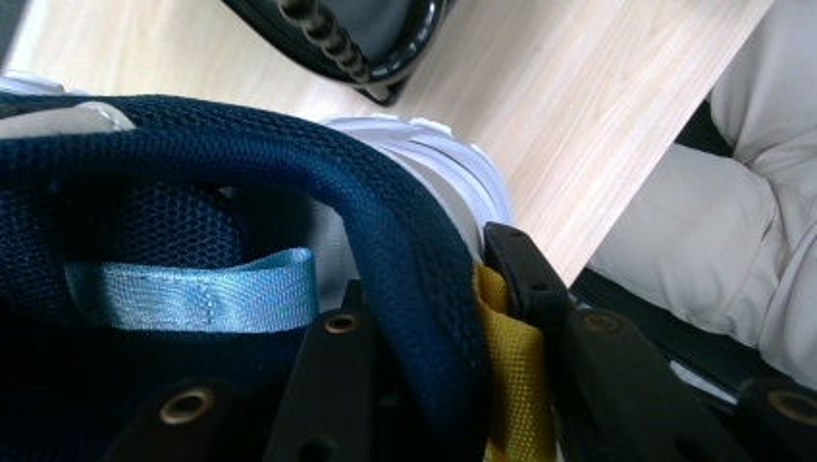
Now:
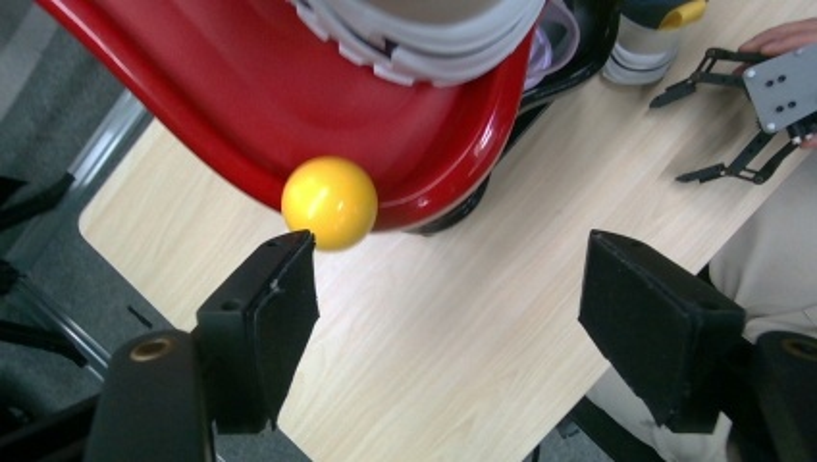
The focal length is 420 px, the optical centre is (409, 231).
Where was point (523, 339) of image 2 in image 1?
[515, 206]
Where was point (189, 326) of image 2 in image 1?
hidden
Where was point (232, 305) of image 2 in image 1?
on the gripper
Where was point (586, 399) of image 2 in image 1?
[589, 272]
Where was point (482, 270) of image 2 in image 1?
[458, 134]
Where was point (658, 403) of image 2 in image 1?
on the gripper
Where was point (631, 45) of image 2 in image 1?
out of view
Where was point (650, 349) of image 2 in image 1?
on the gripper
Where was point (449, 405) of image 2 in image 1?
hidden
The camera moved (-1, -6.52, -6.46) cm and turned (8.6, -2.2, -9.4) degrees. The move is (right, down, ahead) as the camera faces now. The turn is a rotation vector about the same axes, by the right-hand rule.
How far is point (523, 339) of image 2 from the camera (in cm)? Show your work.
Match in image 1: (515, 206)
Lens distortion: small
With the camera's turn undone = (515, 206) rotated by (-8.6, 2.2, 9.4) degrees = (530, 288)
Disparity in y = 288 − 339 = -51 px
Pixels from centre = 288 − 231 = 57 px
Depth = (focal length × move down − pixels from centre × move ahead) / disparity = (420 × (-6.52) − 57 × (-6.46)) / (-51) = (-2738.4 − (-368.22)) / (-51) = -2370.18 / (-51) = 46.5 cm
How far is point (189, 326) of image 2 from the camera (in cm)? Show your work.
Match in image 1: hidden, so can't triangulate
Depth ≈ 51.0 cm
